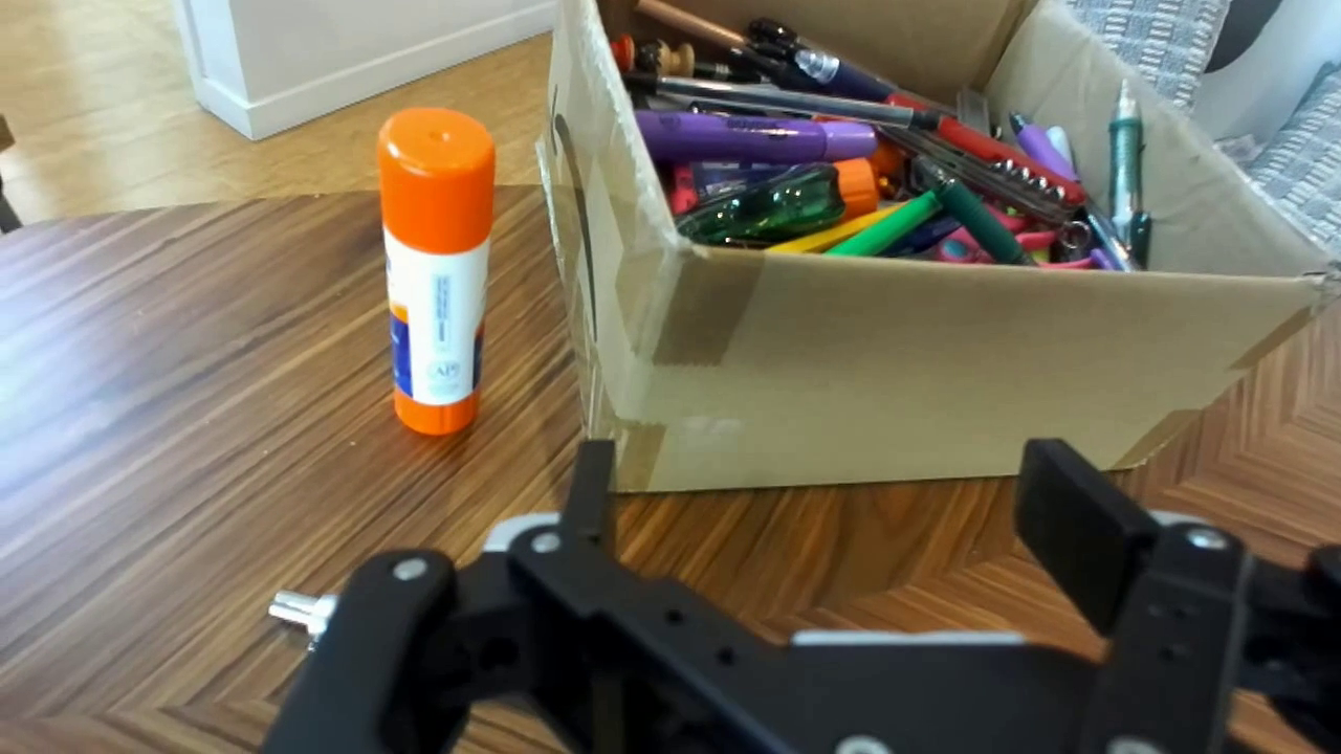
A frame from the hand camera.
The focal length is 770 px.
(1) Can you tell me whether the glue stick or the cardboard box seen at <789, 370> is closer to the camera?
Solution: the glue stick
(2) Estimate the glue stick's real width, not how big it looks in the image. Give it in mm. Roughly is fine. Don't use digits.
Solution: twenty-five millimetres
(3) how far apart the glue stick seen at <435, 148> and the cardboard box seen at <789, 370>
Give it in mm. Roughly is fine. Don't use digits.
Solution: one hundred eight millimetres
